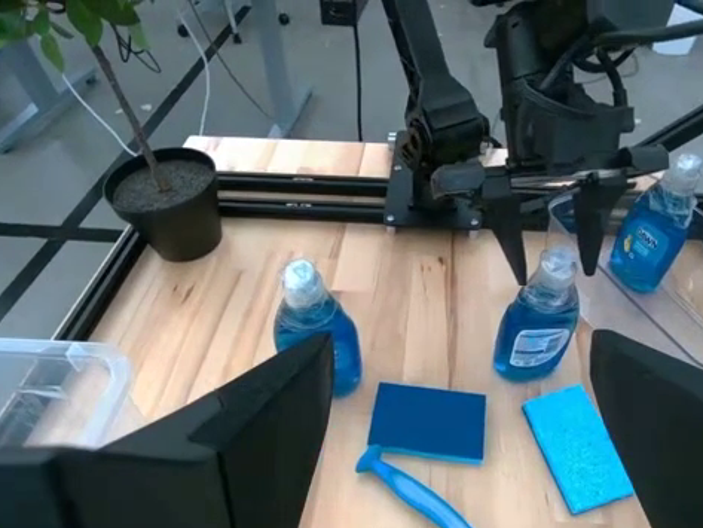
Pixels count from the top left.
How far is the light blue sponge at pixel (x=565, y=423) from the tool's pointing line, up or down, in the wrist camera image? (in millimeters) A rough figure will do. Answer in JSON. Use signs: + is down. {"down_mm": 227}
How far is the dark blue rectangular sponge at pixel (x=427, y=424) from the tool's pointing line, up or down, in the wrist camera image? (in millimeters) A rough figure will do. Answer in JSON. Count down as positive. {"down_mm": 227}
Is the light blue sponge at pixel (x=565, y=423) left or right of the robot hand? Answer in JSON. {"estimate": "right"}
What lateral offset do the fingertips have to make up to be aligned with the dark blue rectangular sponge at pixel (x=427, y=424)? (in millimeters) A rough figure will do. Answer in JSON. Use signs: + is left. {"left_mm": 7}
